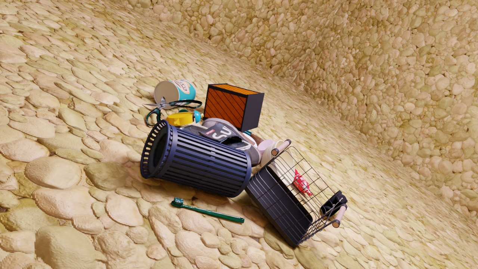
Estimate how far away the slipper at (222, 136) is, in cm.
102.3
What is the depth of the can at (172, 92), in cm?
126.0
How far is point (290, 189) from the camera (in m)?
0.838
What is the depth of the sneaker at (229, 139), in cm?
110.5
